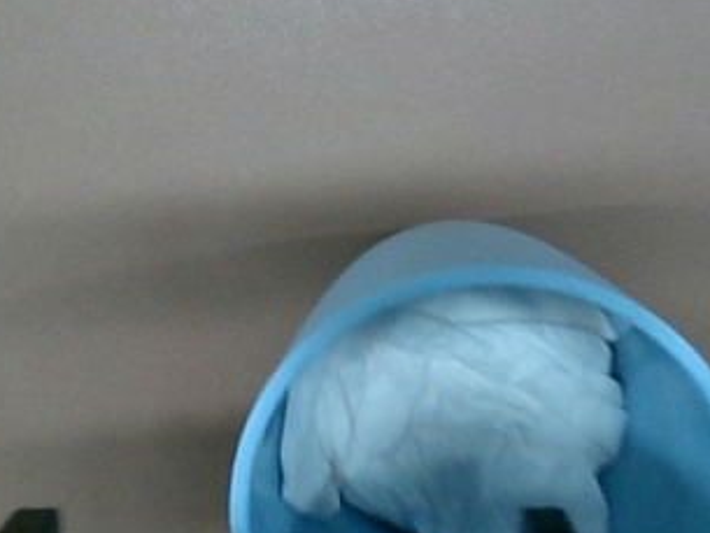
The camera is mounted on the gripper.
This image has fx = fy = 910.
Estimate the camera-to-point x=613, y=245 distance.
~22.0 cm

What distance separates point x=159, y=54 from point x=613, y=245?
~11.9 cm

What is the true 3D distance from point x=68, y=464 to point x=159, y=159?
~8.4 cm

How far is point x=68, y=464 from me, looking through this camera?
~23.8 cm

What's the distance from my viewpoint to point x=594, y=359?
~19.1 cm

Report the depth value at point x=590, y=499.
~19.0 cm

